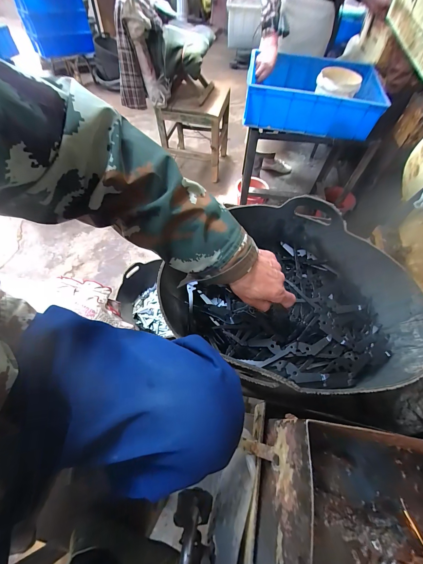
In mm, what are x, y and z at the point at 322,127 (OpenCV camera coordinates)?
(451, -628, 988)

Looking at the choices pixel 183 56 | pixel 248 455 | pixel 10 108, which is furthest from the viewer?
pixel 183 56

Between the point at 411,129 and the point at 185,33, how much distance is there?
1.278m

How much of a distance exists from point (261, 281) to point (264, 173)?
1871 millimetres

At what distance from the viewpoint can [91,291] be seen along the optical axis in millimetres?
525

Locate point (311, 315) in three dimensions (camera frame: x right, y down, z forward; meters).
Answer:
(0.183, 0.062, 0.442)

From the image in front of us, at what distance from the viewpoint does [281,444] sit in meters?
0.305

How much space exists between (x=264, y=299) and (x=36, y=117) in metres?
0.323

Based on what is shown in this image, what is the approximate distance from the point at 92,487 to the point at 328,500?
1.639ft

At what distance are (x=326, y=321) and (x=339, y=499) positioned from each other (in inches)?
10.29

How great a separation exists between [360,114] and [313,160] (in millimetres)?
1390

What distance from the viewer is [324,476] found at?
0.371 meters

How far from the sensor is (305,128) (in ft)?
3.288

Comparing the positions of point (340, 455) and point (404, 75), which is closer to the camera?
point (340, 455)

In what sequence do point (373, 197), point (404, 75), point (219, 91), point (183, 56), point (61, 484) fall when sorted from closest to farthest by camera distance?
point (61, 484) → point (404, 75) → point (183, 56) → point (373, 197) → point (219, 91)

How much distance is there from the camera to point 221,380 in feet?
0.774

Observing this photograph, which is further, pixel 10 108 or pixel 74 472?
pixel 74 472

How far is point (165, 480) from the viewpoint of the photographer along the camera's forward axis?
0.763 feet

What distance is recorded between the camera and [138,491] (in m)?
0.247

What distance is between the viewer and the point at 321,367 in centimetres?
39.7

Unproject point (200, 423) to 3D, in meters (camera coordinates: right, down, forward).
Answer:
(-0.010, 0.122, 0.210)

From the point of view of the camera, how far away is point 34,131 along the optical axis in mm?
194

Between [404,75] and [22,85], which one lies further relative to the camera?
[404,75]
